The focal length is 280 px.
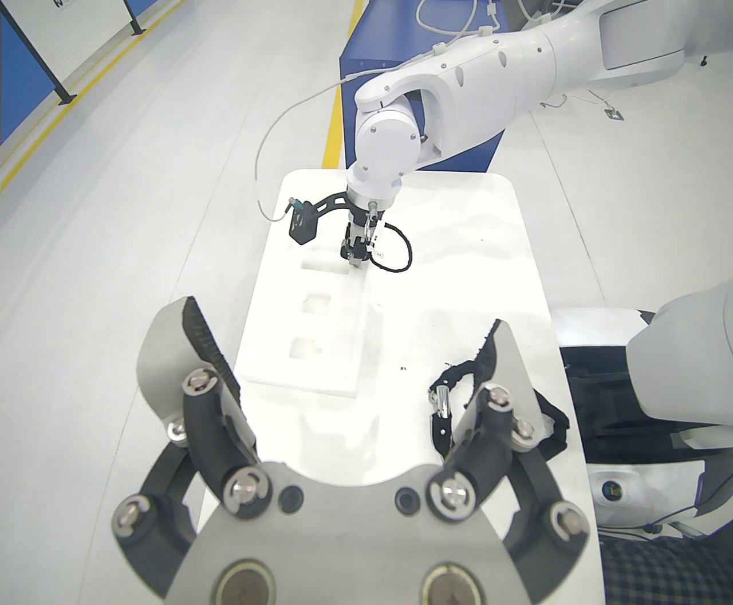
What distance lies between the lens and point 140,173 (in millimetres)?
1691

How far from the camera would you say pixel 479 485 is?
6.5cm

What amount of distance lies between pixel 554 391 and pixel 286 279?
1.734 feet

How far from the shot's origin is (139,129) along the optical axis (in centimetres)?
192.1

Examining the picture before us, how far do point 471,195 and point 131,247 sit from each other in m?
1.66

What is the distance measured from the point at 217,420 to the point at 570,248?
1.75m

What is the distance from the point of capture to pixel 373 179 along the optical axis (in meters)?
0.34

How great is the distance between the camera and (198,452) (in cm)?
6.8

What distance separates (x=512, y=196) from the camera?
675mm

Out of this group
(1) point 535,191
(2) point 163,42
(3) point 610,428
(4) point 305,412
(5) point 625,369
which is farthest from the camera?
(2) point 163,42

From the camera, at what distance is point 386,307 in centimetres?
54.8

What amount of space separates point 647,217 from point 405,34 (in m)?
1.73

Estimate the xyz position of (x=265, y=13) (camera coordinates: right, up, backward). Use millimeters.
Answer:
(-948, 3278, -2816)

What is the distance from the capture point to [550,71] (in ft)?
0.86

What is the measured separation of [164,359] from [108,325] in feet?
5.14

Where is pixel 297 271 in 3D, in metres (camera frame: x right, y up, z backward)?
(-0.107, 0.073, -0.557)

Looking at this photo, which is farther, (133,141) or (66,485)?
(133,141)

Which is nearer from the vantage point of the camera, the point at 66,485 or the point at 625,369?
the point at 625,369

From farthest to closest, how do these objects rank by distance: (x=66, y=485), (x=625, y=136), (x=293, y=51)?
(x=293, y=51)
(x=625, y=136)
(x=66, y=485)

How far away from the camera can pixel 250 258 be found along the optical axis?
4.460 ft

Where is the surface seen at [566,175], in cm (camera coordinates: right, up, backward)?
(130.5, 79.9, -157.8)

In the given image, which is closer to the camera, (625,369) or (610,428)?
(610,428)

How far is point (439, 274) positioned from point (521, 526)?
54.8 cm
